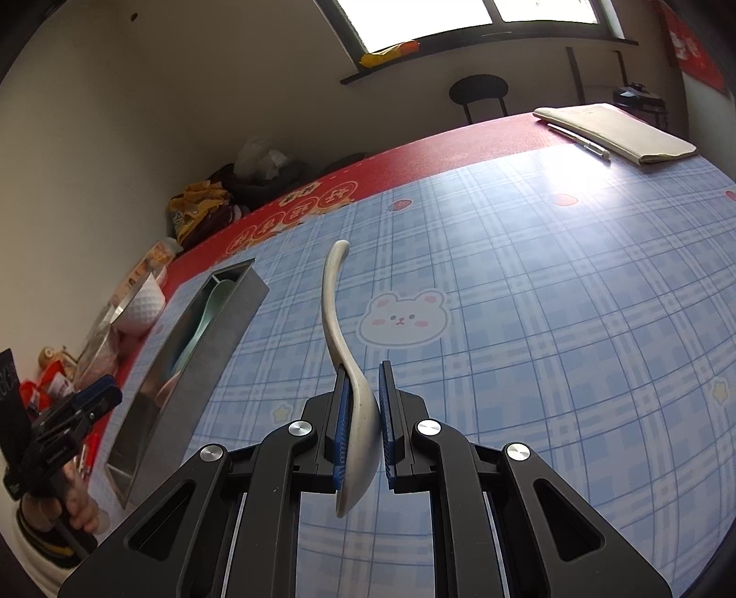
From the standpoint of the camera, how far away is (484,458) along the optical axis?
70 millimetres

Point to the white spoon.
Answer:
(328,293)

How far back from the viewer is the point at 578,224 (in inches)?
7.06

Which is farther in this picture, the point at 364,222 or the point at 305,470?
the point at 364,222

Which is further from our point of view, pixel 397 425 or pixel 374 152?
pixel 374 152

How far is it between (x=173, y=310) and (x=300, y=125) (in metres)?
1.011

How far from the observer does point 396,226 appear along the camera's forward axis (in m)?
0.286

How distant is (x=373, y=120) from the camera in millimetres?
1045

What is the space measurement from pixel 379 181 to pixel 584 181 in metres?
0.285

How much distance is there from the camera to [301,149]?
1.151 meters

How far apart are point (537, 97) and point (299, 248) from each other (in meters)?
1.265

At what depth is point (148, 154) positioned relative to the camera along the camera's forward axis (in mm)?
821

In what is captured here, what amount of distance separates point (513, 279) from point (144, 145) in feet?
4.502

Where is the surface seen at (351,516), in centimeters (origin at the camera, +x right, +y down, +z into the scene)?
(-0.8, 11.0, 11.5)

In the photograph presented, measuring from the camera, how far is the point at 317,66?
2.899 feet

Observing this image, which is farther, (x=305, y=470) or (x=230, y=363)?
(x=230, y=363)

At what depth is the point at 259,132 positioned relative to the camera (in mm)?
1092

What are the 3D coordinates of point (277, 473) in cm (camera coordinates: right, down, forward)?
(-2.2, 4.3, 5.9)
